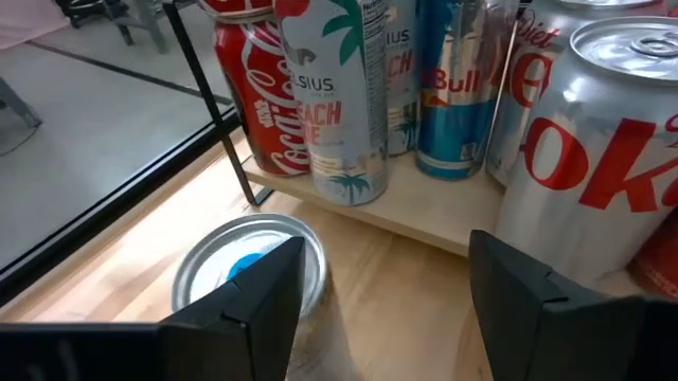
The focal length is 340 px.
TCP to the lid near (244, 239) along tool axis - 0.7 inches
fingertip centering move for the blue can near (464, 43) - right by 2.2 inches; up by 2.7 inches
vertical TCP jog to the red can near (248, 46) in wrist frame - up by 2.7 inches
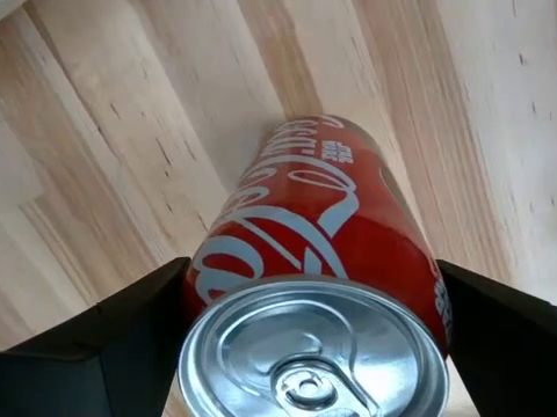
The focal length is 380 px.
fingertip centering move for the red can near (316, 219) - left by 0.1 inches; up by 1.0 inches
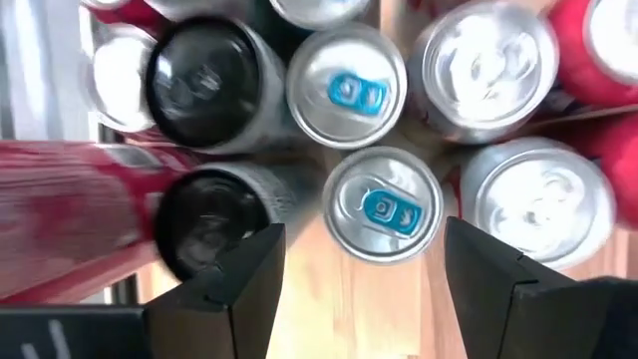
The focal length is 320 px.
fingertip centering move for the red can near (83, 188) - left by 3.4 inches; up by 0.7 inches
